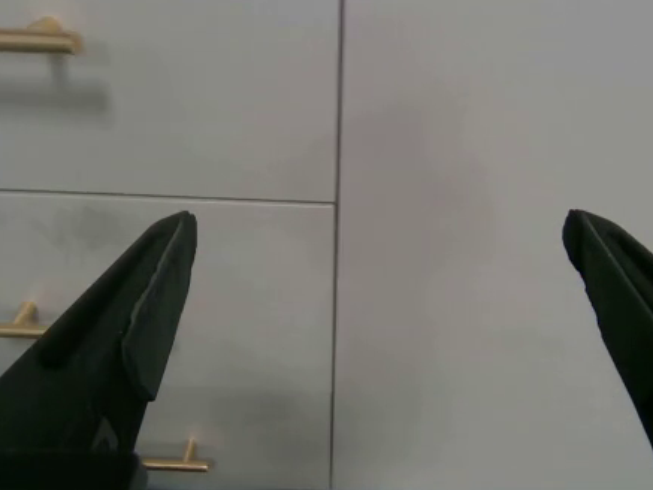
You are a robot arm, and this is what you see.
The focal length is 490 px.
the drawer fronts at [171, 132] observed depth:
291mm.
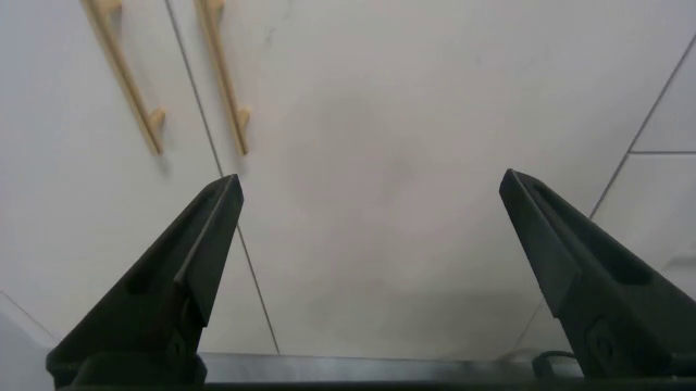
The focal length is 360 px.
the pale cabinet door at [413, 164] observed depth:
335mm.
